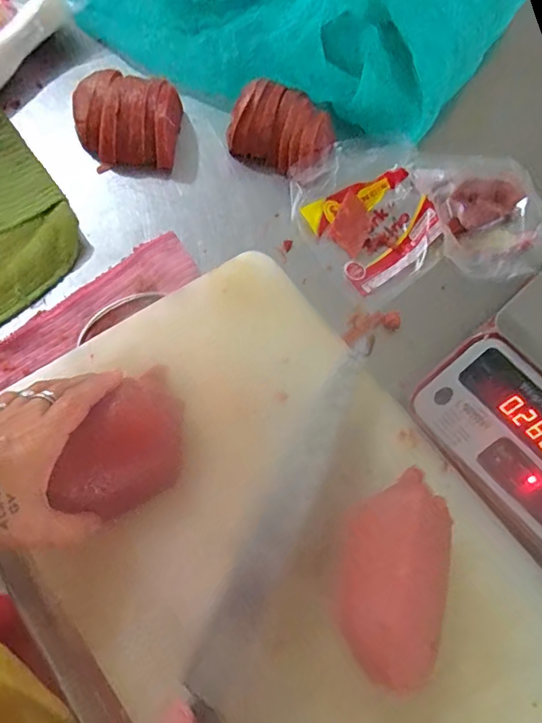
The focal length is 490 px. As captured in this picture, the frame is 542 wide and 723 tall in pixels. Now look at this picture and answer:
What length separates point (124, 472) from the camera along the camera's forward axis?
33.3 centimetres

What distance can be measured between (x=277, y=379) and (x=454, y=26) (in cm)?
47.0

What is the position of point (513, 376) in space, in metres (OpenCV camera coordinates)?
(0.180, 0.012, 0.379)

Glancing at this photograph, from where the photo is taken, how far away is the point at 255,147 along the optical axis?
528 mm

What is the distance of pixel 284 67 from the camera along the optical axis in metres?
0.536

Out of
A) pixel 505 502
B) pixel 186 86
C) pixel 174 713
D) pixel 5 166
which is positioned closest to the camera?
pixel 174 713

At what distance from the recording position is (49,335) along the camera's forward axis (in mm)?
415

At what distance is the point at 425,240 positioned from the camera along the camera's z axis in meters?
0.513

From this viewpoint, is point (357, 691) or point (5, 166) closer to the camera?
point (357, 691)

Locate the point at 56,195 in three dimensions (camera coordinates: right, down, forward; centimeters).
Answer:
(-20.4, -15.8, 46.5)

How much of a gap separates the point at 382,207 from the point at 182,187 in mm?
207

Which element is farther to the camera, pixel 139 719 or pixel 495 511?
pixel 495 511

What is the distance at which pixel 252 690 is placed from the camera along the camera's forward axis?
0.319 metres

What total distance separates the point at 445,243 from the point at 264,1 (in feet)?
1.098

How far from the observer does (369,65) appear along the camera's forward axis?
1.806 ft

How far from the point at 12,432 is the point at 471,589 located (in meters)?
0.338

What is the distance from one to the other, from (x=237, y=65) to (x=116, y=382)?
38.2cm

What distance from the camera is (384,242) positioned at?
1.704 feet

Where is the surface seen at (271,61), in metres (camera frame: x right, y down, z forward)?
(-0.001, -0.311, 0.529)

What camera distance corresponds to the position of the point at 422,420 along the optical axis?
0.396 meters

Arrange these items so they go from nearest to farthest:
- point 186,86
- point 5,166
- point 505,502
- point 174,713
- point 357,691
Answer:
1. point 174,713
2. point 357,691
3. point 505,502
4. point 5,166
5. point 186,86

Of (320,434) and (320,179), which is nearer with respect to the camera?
(320,434)

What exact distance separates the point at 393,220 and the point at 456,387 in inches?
8.36
